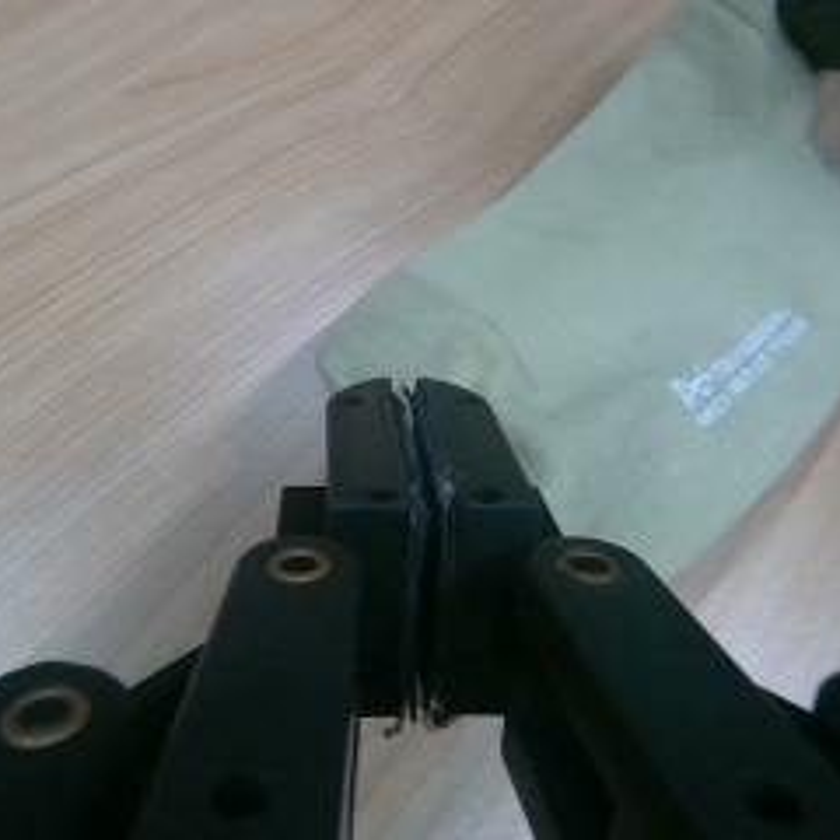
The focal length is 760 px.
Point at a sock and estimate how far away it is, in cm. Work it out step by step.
Location: (666, 295)
Edge pixels: (532, 171), (793, 459)
Size in pixels = sqrt((793 - 532)^2 + (459 - 171)^2) = 389 px
Real size: about 8.3 cm
Distance from the camera = focal length * real size / size in pixels = 760 * 8.3 / 389 = 16.2 cm
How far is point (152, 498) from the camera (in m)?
0.141
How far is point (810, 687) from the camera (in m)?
0.135
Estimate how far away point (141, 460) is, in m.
0.144
